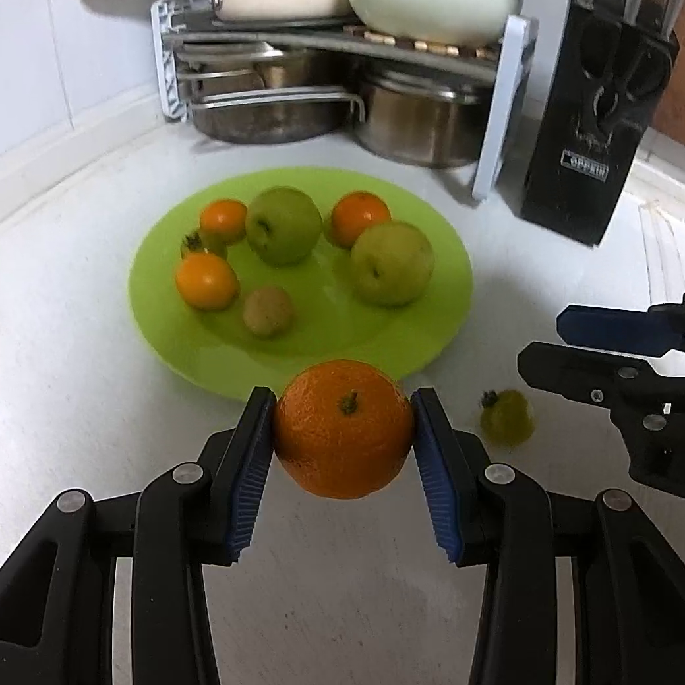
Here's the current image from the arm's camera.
### Which one is less deep in the scene, the black knife block at (592, 124) or the brownish kiwi at (269, 310)?
The brownish kiwi

### Looking at the brownish kiwi at (269, 310), how wide is it?
0.029 m

### How far back from the lens is the green plate at (434, 322)?
0.225 m

### Give an estimate of the distance between the green plate at (434, 322) and the small green tomato at (196, 243).
0.153 m

